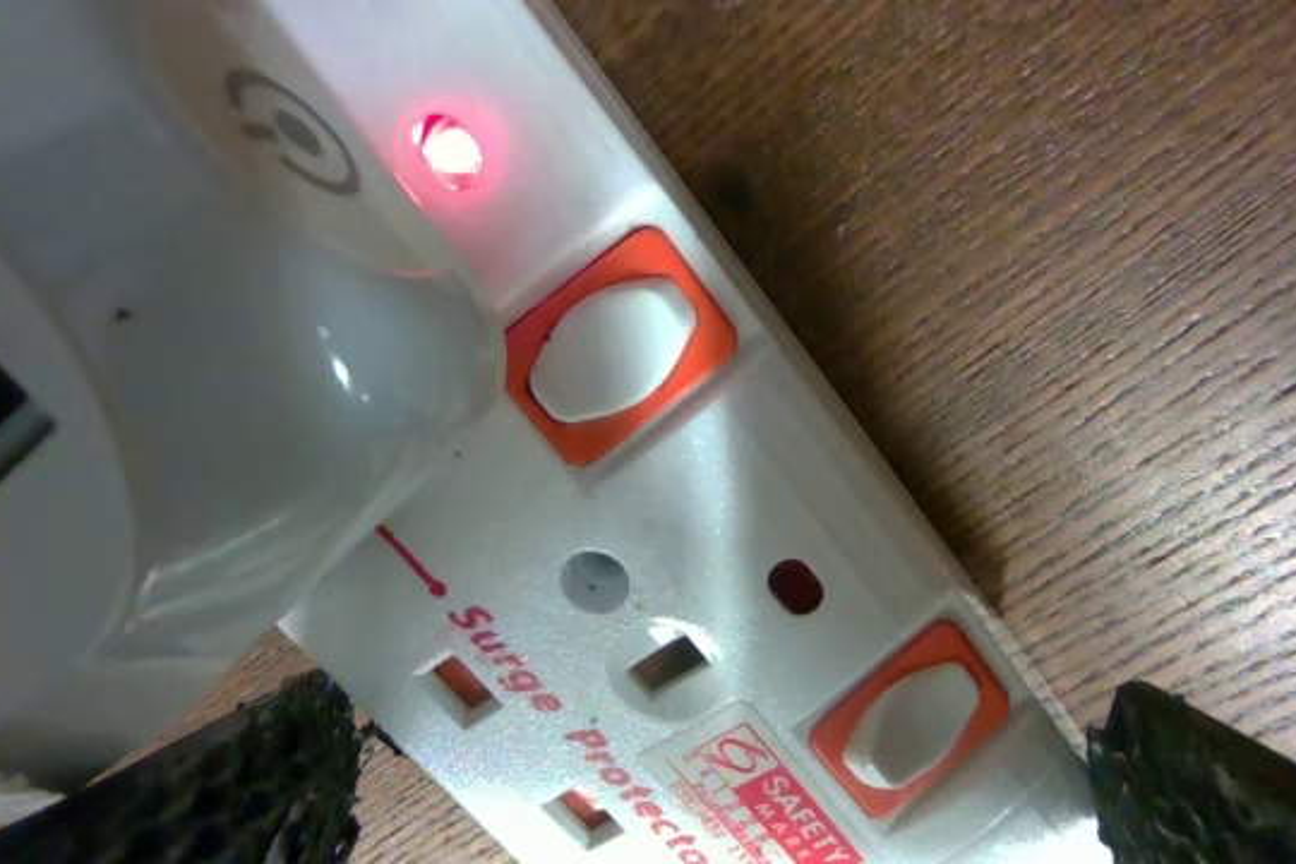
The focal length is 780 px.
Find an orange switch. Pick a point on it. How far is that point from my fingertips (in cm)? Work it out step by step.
Where the fingertips would meet: at (730, 715), depth ≈ 9.5 cm
Orange switch: at (896, 735), depth ≈ 8.8 cm
Ahead = object depth − fingertip depth = 8.8 − 9.5 = -0.7 cm
Right of the fingertips ≈ 1.9 cm
Down from the fingertips ≈ 0.0 cm
Total distance = √(ahead² + right² + down²) = √((-0.7)² + 1.9² + 0.0²) = 2.0 cm
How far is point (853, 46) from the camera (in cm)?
8.8
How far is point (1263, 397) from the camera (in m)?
0.10
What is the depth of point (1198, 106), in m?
0.09
